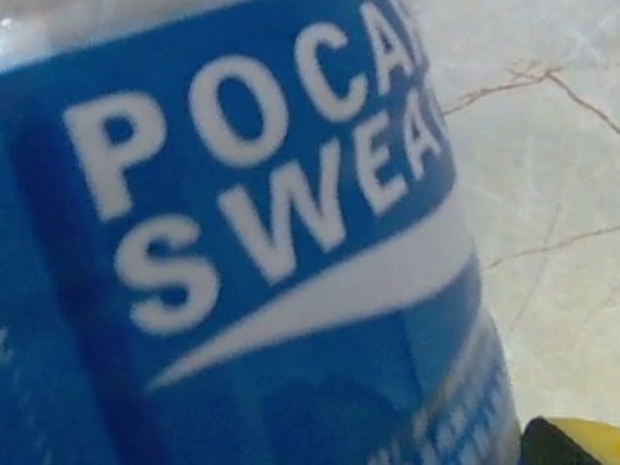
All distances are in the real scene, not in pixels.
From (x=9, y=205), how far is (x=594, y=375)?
3.40 inches

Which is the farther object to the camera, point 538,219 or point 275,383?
point 538,219

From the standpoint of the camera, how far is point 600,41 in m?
0.10

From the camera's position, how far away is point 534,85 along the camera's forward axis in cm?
9.9

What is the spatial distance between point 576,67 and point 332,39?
46 millimetres

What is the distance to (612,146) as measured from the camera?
10.2 cm

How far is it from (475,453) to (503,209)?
0.04 meters

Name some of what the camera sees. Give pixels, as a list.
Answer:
- clear blue-label bottle [146, 286]

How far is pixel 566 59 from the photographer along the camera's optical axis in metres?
0.10

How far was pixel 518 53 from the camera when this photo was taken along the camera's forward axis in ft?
0.32

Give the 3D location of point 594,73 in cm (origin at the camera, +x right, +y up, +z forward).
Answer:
(3.3, 1.9, 9.8)

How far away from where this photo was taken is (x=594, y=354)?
11.2cm

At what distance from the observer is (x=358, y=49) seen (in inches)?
2.57

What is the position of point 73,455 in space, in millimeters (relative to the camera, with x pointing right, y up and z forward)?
(-16, -15, 52)

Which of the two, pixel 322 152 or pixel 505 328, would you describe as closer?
pixel 322 152

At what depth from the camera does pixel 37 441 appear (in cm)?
5.2

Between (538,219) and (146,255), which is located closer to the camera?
(146,255)
